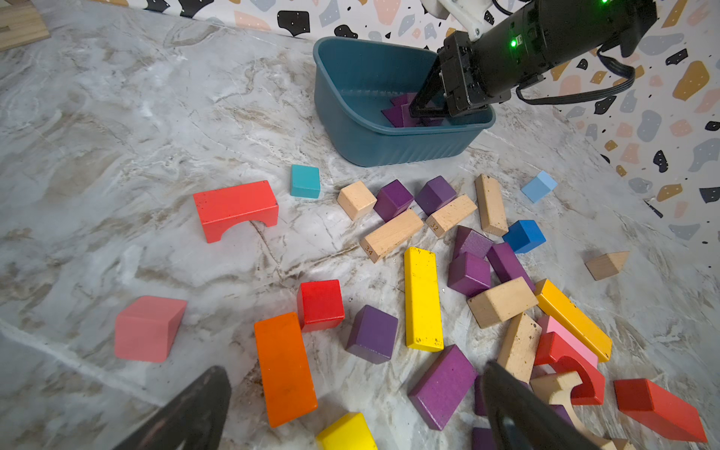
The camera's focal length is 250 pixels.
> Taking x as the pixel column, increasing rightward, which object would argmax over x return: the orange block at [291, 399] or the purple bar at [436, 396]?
the purple bar
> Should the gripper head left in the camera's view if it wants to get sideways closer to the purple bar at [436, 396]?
no
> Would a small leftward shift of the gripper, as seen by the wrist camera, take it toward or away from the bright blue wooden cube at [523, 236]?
away from
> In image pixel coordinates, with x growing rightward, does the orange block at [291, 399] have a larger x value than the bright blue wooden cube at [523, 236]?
no
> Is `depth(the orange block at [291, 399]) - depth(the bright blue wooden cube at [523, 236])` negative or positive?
negative
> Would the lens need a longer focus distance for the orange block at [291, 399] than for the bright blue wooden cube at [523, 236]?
no
